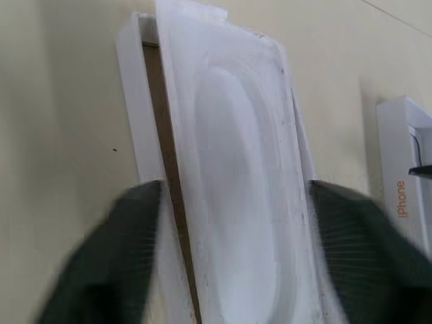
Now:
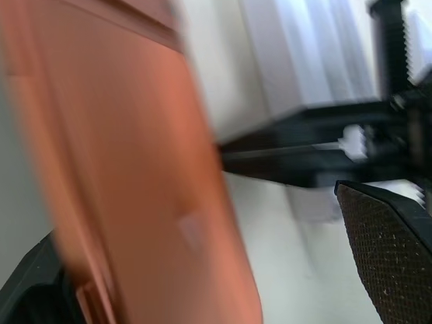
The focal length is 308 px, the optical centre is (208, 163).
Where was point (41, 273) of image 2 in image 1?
on the gripper
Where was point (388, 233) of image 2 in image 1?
on the gripper
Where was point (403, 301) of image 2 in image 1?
on the gripper
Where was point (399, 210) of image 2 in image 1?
on the gripper
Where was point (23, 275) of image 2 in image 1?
on the gripper
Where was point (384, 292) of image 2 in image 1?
on the gripper
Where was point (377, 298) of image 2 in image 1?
on the gripper
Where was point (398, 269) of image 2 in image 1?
on the gripper
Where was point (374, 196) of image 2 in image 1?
on the gripper
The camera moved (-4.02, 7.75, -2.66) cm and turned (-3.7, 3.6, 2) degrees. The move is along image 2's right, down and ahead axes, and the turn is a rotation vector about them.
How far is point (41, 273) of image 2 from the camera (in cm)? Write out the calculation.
Same point in image 1: it moves with the camera, so can't triangulate
Depth by eye ≈ 6.4 cm
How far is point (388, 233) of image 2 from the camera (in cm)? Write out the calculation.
Same point in image 1: it moves with the camera, so can't triangulate
Depth by eye ≈ 7.1 cm
